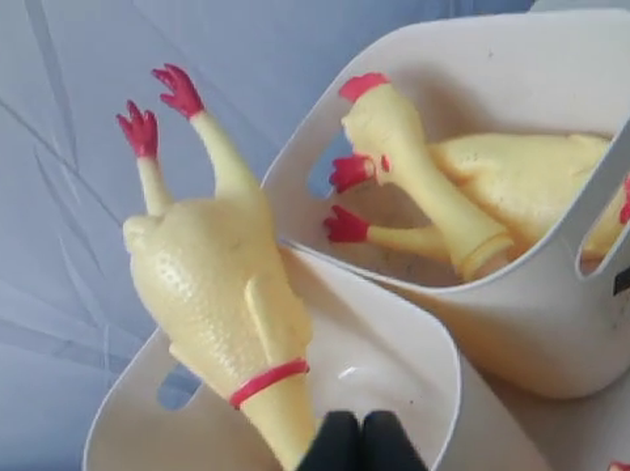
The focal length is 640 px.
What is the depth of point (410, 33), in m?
0.451
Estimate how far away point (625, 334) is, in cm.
35.3
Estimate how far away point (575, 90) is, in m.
0.397
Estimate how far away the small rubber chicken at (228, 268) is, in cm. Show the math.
Real size ≈ 8.3 cm
Edges: (141, 300), (279, 250)
Apparent size = √((279 − 141)² + (300 − 250)²) = 147 px
Depth = focal length × real size / apparent size = 640 × 8.3 / 147 = 36.1 cm
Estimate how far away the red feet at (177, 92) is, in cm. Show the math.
Real size ≈ 3.7 cm
Edges: (165, 69), (191, 116)
Apparent size = √((191 − 165)² + (116 − 69)²) = 54 px
Depth = focal length × real size / apparent size = 640 × 3.7 / 54 = 43.9 cm
